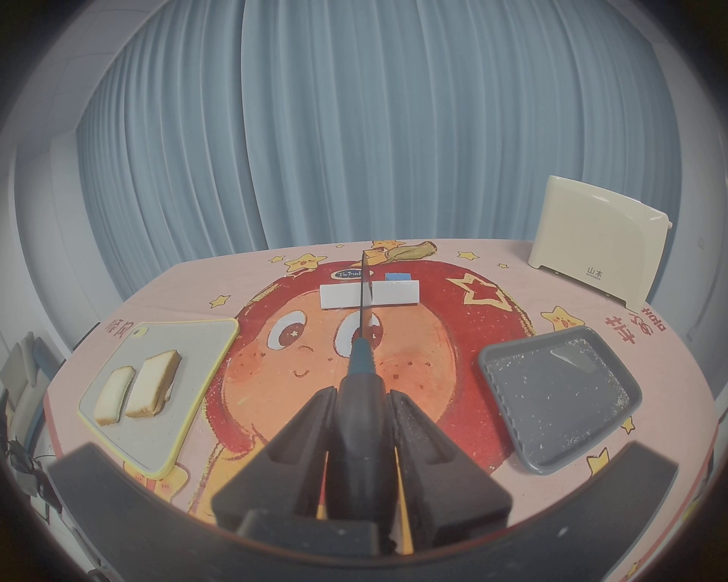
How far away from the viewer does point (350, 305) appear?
230 millimetres

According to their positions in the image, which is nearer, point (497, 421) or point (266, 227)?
point (497, 421)

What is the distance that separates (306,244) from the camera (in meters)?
0.935

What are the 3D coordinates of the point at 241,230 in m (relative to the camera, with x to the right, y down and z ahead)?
(-0.664, -0.331, 0.937)

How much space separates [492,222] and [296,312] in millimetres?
952

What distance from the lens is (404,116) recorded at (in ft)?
1.981

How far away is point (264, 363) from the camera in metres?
0.170

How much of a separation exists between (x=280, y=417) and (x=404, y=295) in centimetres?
17.0

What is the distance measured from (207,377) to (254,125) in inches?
39.65

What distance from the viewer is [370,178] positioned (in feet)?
2.497

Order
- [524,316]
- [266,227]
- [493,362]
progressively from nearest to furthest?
[493,362] < [524,316] < [266,227]

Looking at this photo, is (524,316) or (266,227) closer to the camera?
(524,316)

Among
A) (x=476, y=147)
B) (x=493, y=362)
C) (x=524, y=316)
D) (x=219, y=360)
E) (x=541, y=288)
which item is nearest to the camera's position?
(x=493, y=362)

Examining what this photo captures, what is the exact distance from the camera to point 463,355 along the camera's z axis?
0.520 feet

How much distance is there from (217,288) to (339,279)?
232mm

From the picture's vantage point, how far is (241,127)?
654 millimetres

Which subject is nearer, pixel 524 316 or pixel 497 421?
pixel 497 421

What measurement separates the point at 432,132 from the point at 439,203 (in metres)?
0.297

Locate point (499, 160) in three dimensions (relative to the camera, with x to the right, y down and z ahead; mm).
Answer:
(576, -557, 638)

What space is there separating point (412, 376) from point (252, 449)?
0.132m

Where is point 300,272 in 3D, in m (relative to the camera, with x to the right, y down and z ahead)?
(-0.109, -0.032, 0.329)

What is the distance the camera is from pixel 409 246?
39.2cm

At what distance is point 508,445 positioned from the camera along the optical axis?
9.0 centimetres
